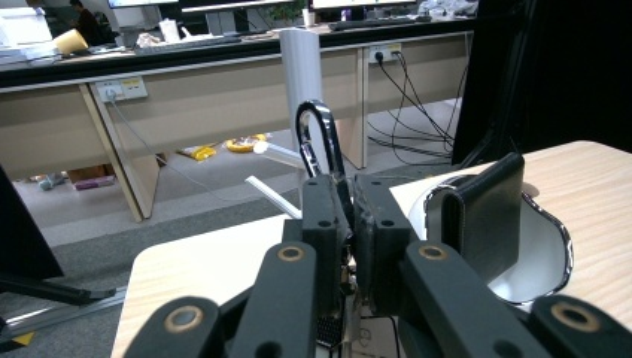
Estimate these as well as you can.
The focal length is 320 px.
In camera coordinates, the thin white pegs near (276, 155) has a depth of 0.15 m.
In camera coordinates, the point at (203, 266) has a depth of 0.39 m.
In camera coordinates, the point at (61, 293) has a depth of 1.09 m.
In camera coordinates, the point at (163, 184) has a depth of 1.91 m.
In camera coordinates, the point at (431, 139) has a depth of 2.02 m.
